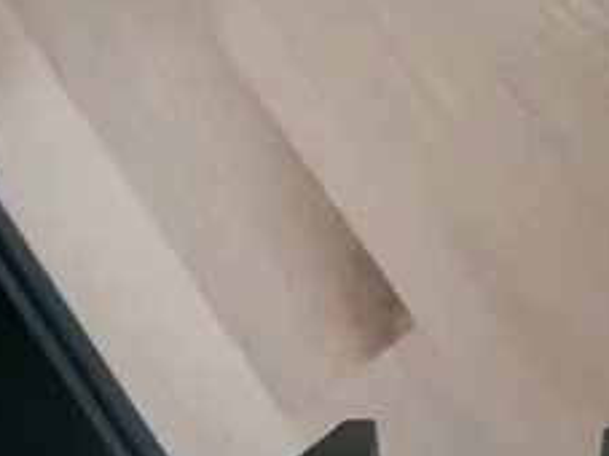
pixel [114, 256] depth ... 9.2 inches
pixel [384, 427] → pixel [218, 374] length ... 1.9 inches
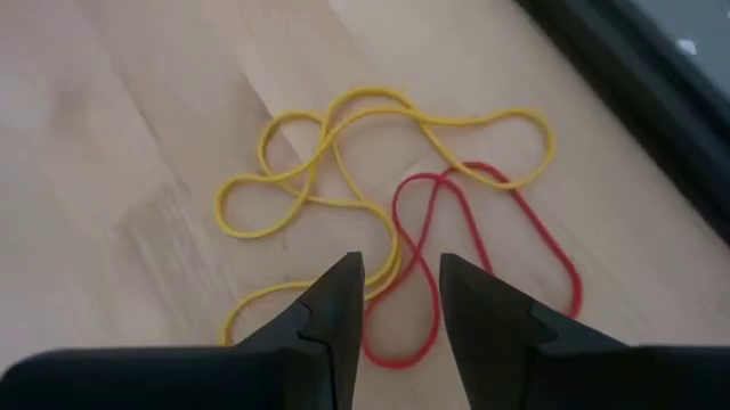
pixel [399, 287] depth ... 5.4 inches
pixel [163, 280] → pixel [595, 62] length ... 7.4 inches
